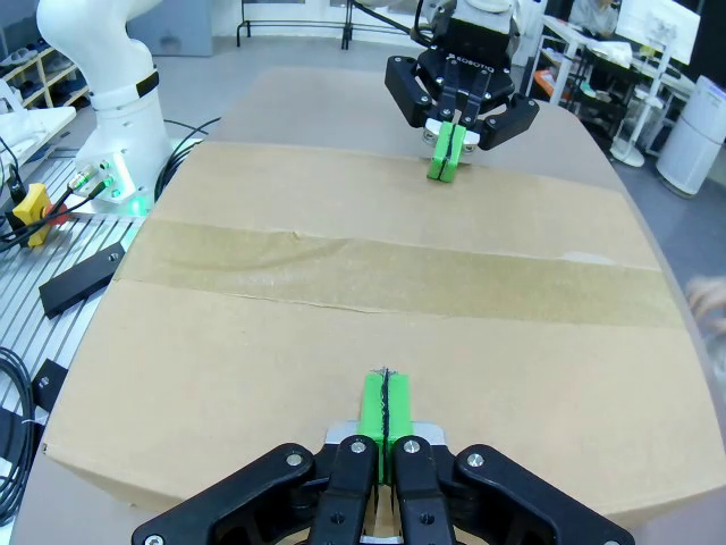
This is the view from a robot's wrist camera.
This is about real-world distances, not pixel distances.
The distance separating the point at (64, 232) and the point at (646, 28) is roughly 3098 mm.
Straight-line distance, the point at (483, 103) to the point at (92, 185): 610 mm.
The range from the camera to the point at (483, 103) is 284 mm.
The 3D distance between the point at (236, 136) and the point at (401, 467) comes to 492 mm.
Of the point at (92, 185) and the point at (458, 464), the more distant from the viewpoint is the point at (92, 185).
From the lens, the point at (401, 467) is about 93 mm away.
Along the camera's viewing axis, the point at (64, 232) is 560 mm out.
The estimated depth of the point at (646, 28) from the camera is 1844 mm.
